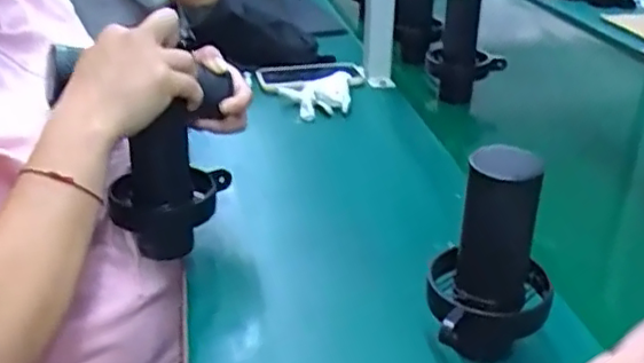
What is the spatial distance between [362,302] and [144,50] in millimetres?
720

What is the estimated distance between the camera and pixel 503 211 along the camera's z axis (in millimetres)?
515

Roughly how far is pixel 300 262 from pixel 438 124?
357mm

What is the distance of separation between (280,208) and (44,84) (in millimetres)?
502

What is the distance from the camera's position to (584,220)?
144.2 cm

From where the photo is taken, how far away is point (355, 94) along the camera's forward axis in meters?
1.090

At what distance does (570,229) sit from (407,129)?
576mm

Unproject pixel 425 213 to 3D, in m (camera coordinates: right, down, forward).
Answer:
(0.179, 0.055, 1.164)

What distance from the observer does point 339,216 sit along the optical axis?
1.135 meters

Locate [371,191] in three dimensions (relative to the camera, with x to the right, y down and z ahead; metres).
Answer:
(0.084, 0.017, 1.132)

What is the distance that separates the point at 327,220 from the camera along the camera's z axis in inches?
44.53

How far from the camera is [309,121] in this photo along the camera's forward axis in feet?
3.323

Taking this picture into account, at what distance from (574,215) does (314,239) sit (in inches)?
26.25

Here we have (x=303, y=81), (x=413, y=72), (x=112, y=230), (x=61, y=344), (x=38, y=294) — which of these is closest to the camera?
(x=38, y=294)

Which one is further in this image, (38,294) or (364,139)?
(364,139)

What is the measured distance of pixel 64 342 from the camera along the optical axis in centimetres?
57.0

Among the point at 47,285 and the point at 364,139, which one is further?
the point at 364,139

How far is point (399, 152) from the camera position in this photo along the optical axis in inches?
43.95

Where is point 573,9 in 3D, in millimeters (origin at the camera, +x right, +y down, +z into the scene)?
(596, -407, 1603)

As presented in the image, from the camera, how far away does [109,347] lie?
0.603 m

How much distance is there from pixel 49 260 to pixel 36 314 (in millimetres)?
41

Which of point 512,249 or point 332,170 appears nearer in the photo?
point 512,249

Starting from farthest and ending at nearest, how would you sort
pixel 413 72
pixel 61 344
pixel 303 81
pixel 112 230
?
pixel 413 72
pixel 303 81
pixel 112 230
pixel 61 344
